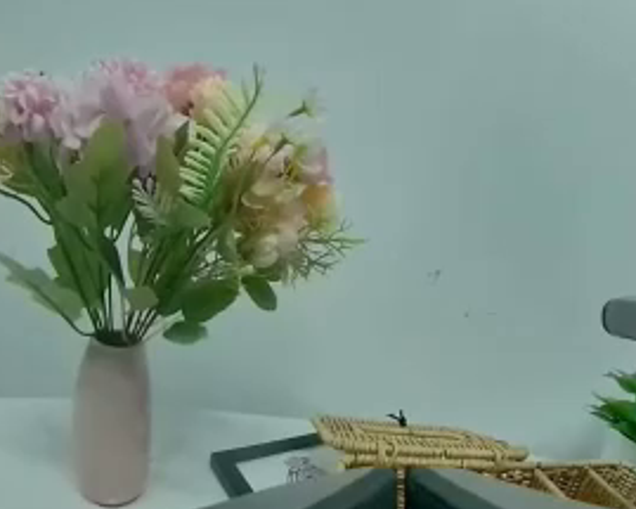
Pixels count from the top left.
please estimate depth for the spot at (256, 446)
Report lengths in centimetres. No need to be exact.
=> around 34 cm
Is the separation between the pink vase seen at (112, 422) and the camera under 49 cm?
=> yes
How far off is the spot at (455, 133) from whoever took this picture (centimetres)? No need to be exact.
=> around 42 cm
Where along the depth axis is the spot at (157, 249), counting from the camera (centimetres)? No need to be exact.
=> around 22 cm
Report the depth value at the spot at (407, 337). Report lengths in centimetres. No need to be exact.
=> around 43 cm
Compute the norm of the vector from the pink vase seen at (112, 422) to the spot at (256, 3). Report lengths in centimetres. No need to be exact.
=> around 49 cm
